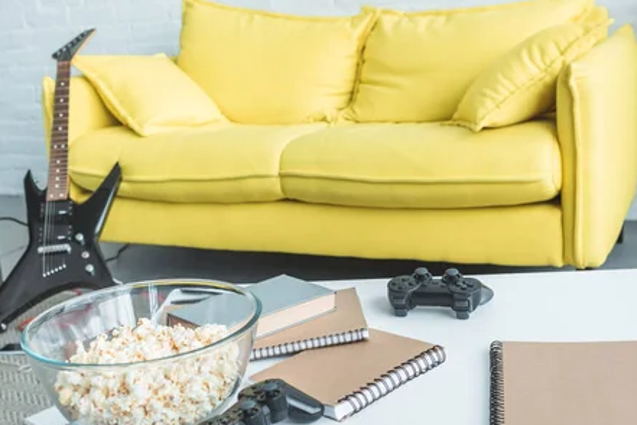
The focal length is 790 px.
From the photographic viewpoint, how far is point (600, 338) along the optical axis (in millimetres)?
1021

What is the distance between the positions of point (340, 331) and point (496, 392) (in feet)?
0.81

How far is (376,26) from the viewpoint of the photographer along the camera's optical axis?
8.86 ft

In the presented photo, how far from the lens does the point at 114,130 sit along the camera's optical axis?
2591mm

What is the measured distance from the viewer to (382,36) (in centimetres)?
263

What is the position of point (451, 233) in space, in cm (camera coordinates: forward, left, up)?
(207, -35, -5)

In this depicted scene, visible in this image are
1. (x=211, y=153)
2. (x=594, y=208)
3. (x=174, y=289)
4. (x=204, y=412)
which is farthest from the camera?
(x=211, y=153)

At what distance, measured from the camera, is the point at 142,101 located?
2.54 m

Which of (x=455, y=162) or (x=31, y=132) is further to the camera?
(x=31, y=132)

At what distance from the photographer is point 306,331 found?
1091mm

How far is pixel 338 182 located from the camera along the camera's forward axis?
6.99ft

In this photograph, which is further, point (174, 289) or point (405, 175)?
point (405, 175)

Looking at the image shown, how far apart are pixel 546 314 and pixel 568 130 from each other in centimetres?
91

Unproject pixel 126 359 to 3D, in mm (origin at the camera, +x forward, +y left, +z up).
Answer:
(880, 211, -161)

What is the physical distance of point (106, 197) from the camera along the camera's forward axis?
85.7 inches

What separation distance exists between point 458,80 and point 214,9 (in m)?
0.99

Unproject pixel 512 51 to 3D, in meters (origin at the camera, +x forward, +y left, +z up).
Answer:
(2.15, -0.53, 0.44)

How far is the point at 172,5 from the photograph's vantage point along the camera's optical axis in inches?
132

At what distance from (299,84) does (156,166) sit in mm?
605

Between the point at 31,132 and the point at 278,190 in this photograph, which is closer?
the point at 278,190

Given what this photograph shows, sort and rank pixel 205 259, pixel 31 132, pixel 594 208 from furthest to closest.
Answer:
1. pixel 31 132
2. pixel 205 259
3. pixel 594 208

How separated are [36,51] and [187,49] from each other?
116 centimetres

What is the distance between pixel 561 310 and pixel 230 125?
1.77 meters
